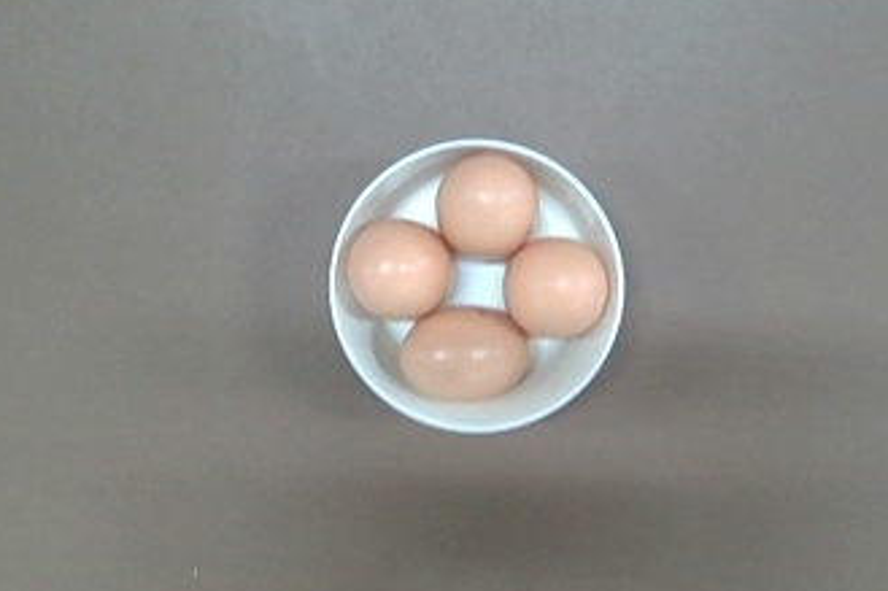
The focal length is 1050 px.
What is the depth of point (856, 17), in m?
0.447
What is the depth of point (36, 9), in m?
0.465
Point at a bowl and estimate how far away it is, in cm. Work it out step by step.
Pixel: (403, 192)
Endpoints: (476, 138), (476, 433)
Span in the image = 433 - 138 = 295 px
Real span ≈ 12.1 cm
Distance from the camera = focal length × real span / span in the image = 1050 × 12.1 / 295 = 43.1 cm
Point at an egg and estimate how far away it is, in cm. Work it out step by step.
Pixel: (465, 354)
Endpoints: (400, 354), (527, 354)
Span in the image = 527 - 400 = 127 px
Real span ≈ 5.3 cm
Distance from the camera = focal length × real span / span in the image = 1050 × 5.3 / 127 = 43.8 cm
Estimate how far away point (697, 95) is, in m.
0.455
